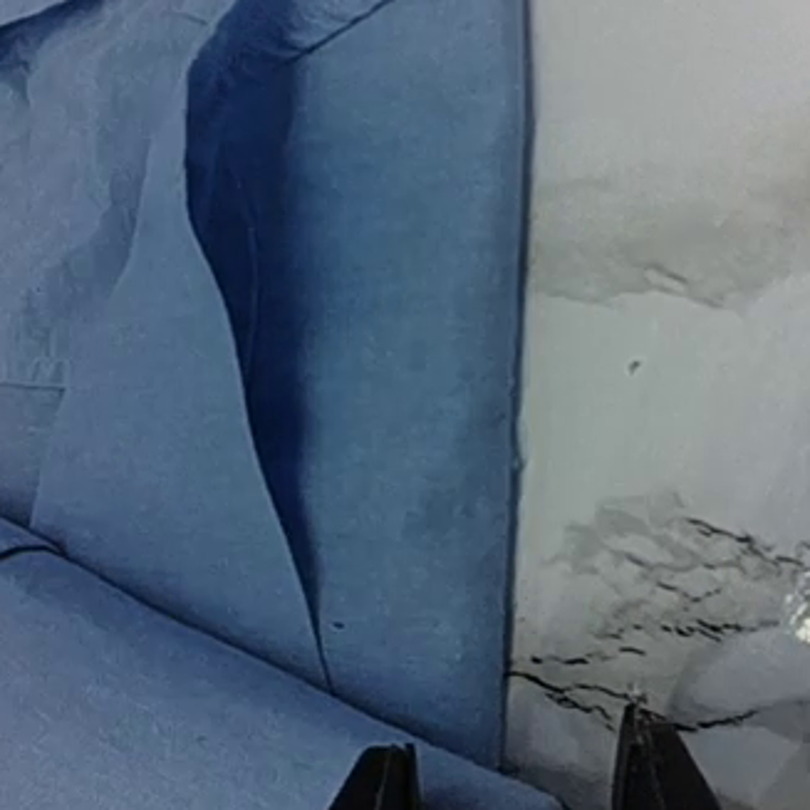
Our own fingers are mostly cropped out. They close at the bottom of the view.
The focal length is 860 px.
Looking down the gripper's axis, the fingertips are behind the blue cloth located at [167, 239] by 81mm.
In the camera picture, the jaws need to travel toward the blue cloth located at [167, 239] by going up.
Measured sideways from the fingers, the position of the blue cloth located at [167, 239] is 59mm to the left.
